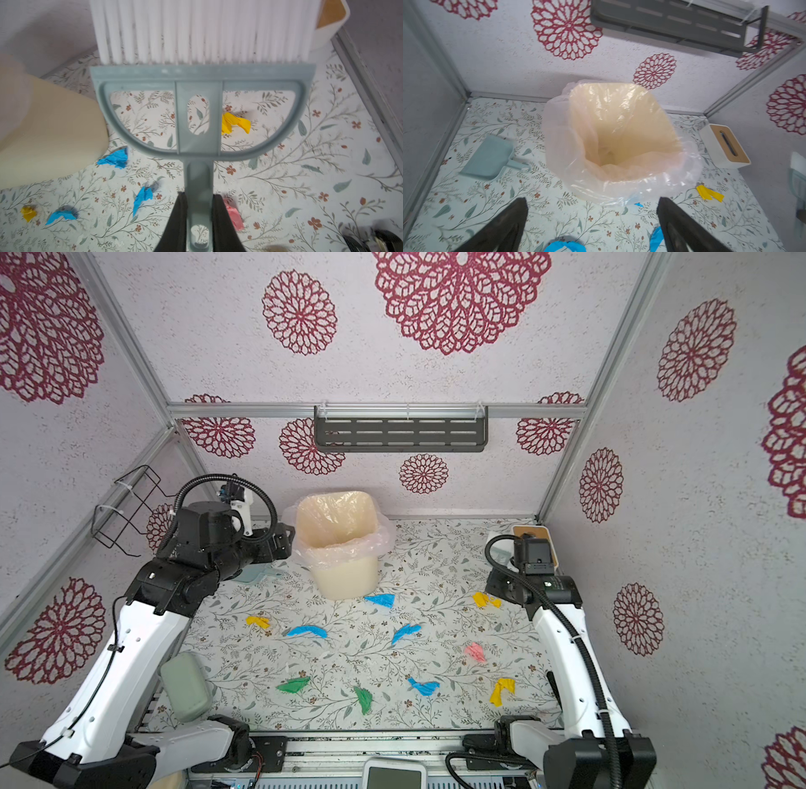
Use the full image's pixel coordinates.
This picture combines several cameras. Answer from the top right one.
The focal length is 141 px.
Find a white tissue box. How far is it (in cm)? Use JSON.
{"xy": [725, 146], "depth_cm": 60.4}
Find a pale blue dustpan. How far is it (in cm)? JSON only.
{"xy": [490, 157], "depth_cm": 43.8}
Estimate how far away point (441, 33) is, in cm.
40.1
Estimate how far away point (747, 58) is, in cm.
56.8
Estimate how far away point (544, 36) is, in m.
0.437
